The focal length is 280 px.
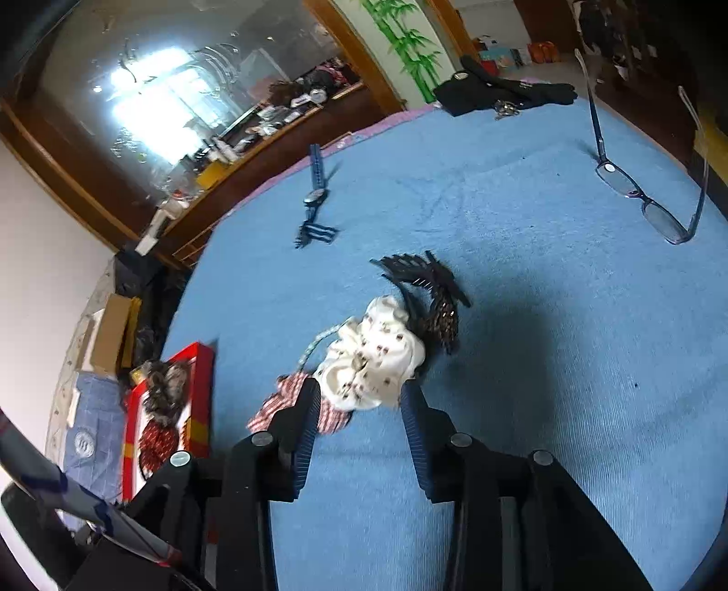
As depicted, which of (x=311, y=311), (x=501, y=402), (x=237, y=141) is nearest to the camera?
(x=501, y=402)

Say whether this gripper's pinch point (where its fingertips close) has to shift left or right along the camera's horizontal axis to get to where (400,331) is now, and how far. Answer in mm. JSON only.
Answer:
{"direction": "right", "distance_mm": 23}

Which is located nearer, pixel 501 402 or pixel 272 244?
pixel 501 402

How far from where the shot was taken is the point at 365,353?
0.169 m

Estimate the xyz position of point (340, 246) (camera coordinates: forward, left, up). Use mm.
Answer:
(324, 22, 81)

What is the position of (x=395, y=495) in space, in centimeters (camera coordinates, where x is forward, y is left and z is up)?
(15.7, -2.4, -12.0)

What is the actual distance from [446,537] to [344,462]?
9.4 cm

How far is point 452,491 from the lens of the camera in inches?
2.56

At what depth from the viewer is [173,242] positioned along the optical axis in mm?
992

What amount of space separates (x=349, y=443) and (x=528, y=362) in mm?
140

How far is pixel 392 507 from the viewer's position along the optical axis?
0.153 m

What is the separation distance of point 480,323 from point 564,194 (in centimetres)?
16.5

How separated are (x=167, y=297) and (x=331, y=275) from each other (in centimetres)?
115.8

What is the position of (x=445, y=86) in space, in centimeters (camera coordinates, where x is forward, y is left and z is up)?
(35.4, -15.3, 40.4)

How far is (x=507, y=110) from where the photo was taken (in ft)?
1.001

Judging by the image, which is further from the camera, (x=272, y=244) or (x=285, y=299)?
(x=272, y=244)

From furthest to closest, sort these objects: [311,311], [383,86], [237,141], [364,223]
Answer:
[237,141]
[383,86]
[364,223]
[311,311]

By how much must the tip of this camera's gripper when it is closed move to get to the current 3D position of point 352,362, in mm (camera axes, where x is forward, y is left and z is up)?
(43, 5, 7)

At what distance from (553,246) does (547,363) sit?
0.334ft

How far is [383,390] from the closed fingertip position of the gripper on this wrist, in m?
0.034

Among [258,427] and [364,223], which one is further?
[364,223]

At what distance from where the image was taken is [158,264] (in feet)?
3.724

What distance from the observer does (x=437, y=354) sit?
0.197 m

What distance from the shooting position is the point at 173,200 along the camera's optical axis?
0.794 metres

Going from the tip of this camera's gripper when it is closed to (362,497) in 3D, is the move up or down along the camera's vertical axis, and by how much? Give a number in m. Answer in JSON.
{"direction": "down", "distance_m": 0.092}

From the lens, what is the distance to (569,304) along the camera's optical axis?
0.517 ft

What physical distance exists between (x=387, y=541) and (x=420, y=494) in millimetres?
41
